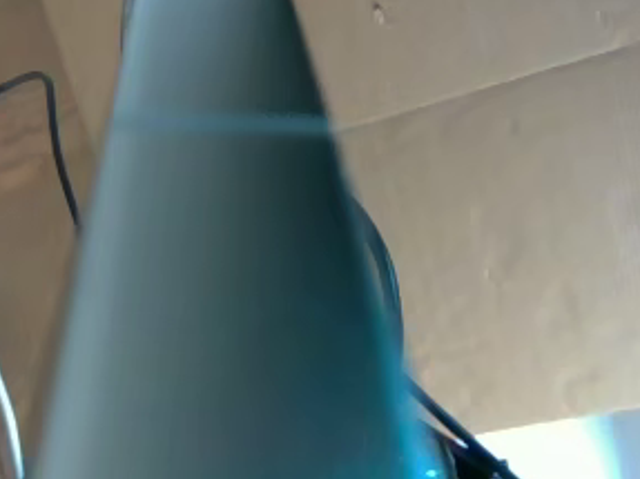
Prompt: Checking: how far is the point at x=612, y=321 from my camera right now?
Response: 0.875 m.

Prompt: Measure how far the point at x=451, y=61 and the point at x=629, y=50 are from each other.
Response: 0.175 m.

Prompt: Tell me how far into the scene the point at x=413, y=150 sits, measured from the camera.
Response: 0.851 m.

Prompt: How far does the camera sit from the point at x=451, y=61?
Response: 0.830 m.

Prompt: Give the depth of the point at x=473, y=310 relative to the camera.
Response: 0.882 m.

